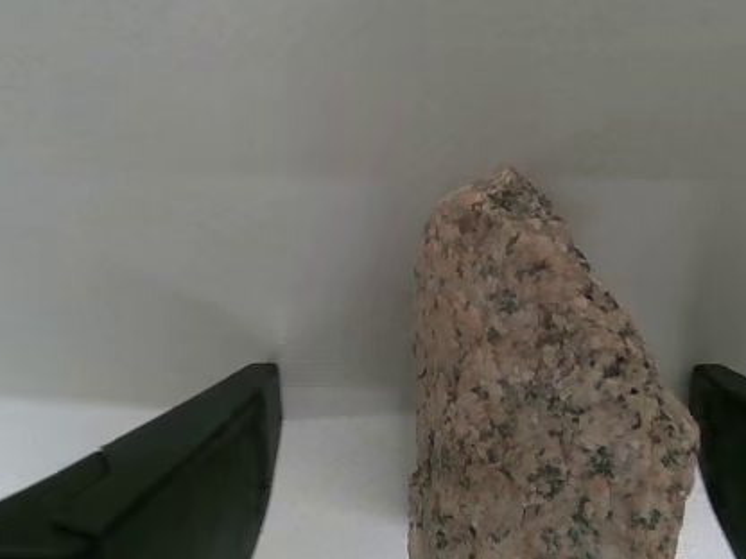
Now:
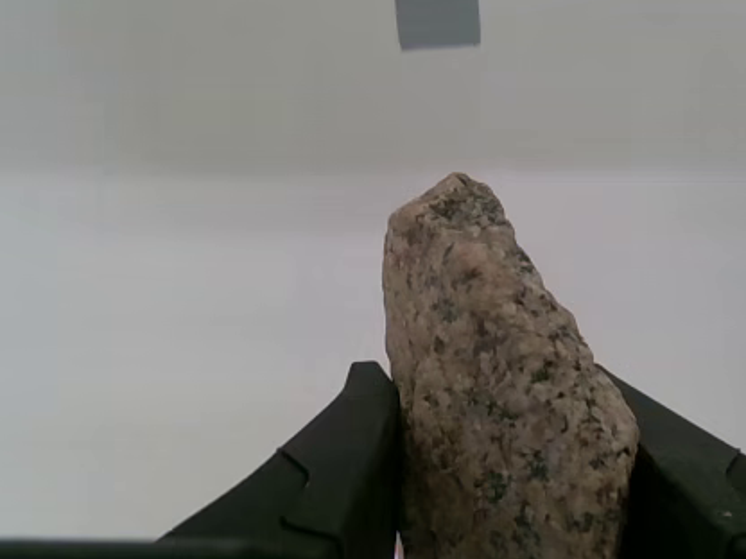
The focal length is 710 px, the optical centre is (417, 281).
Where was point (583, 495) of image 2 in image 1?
on the gripper
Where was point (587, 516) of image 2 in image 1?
on the gripper
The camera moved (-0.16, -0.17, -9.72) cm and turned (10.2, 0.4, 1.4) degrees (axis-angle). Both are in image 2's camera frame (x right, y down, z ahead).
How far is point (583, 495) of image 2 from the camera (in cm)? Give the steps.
In image 1: it moves with the camera, so can't triangulate
Depth ≈ 7.3 cm
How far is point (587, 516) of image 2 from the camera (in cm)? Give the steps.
In image 1: it moves with the camera, so can't triangulate
Depth ≈ 7.3 cm
